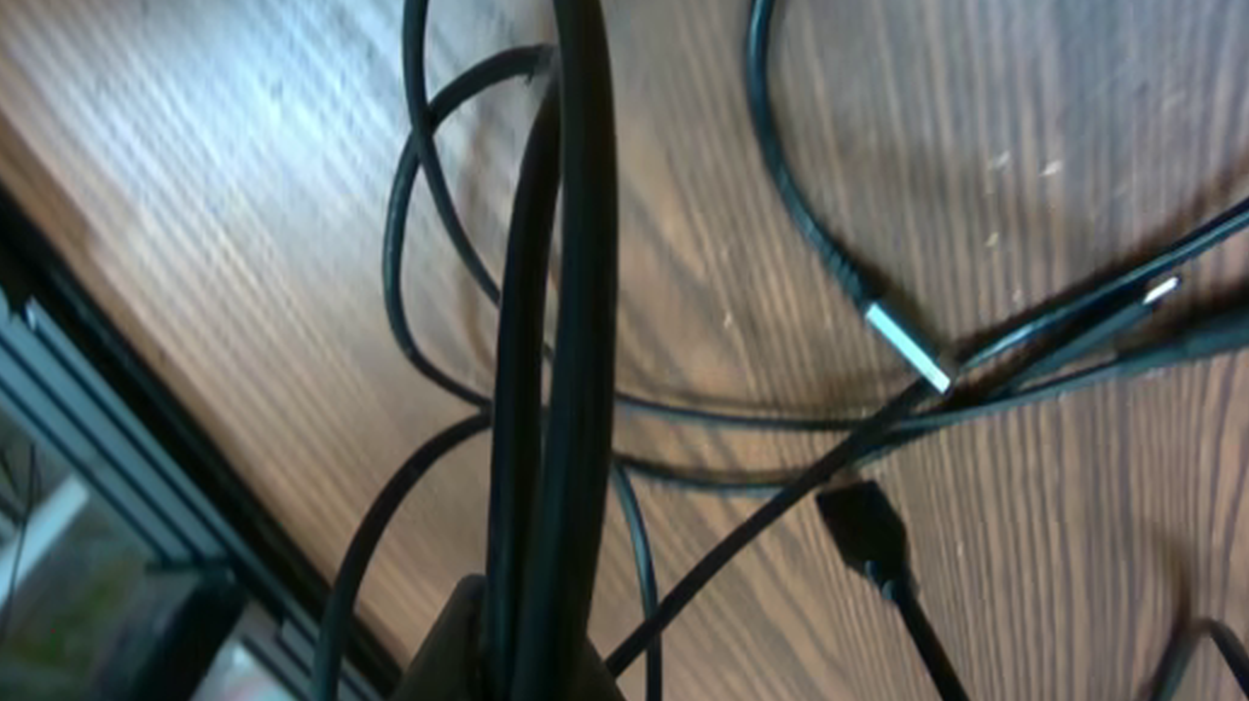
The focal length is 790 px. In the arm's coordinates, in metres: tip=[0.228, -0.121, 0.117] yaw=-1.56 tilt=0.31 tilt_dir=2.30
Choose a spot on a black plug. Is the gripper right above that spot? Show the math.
Black plug: at (866, 528)
Going straight down, the gripper lands at: (637, 170)
Error right in the picture ≈ 0.081 m
Error up in the picture ≈ -0.102 m
Picture right, in the arm's axes = (cos(yaw), sin(yaw)) = (cos(-1.56), sin(-1.56)) = (0.011, -1.000)
Picture up, in the arm's axes = (-sin(yaw), cos(yaw)) = (1.000, 0.011)
Move = error right · picture right + error up · picture up = 0.081 · (0.011, -1.000) + (-0.102) · (1.000, 0.011) = (-0.101, -0.082) m
Goal = tip + move = (0.228, -0.121) + (-0.101, -0.082) = (0.127, -0.203) m
Distance to move = √((-0.101)² + (-0.082)²) = 0.130 m
Lined up (within 0.02 m)? 0.130 ≥ 0.02, so no
